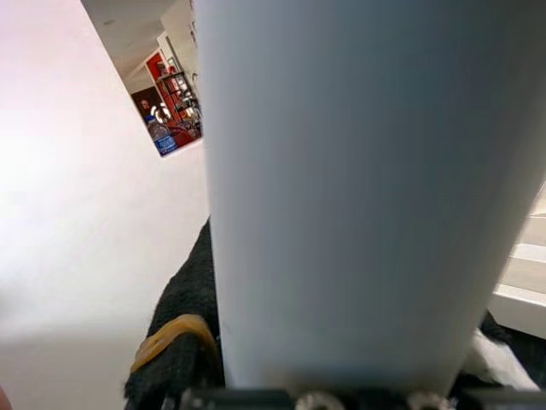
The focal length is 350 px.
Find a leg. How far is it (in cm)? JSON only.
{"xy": [358, 188], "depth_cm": 4.8}
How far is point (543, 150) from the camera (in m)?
0.05
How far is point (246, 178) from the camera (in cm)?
5.3
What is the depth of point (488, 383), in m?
0.07
